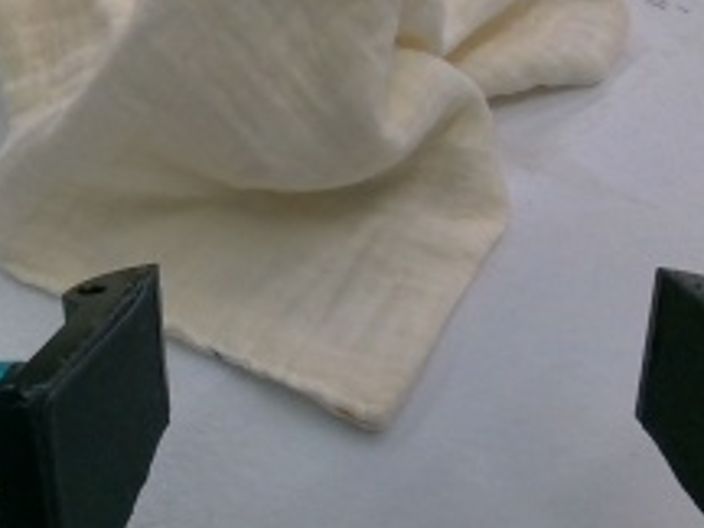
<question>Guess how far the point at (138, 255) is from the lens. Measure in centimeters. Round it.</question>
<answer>approx. 19 centimeters</answer>
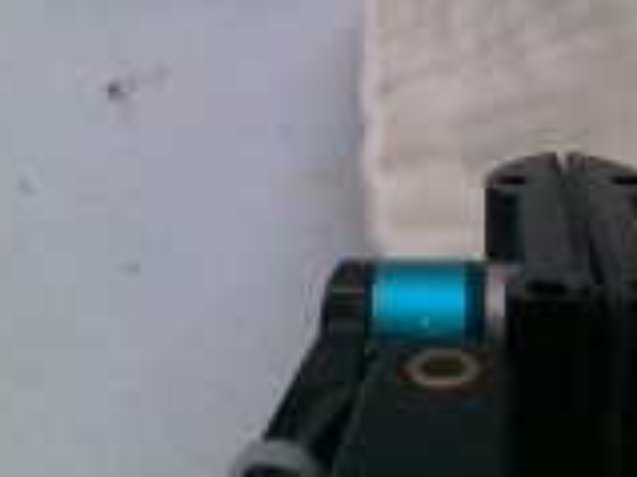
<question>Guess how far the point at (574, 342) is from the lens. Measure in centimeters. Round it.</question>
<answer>approx. 8 centimeters</answer>
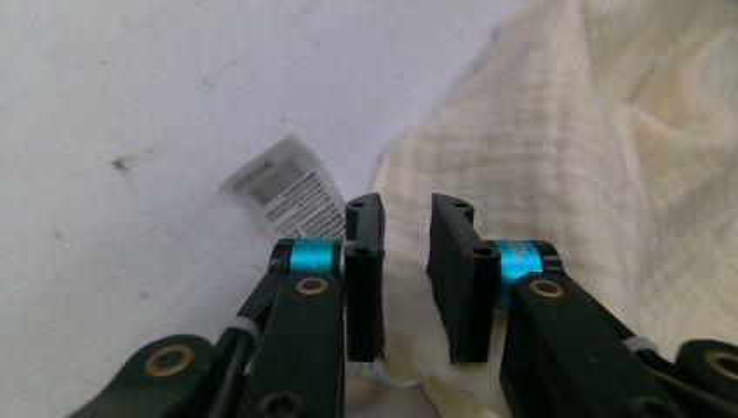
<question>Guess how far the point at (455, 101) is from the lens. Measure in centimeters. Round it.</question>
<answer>approx. 16 centimeters</answer>
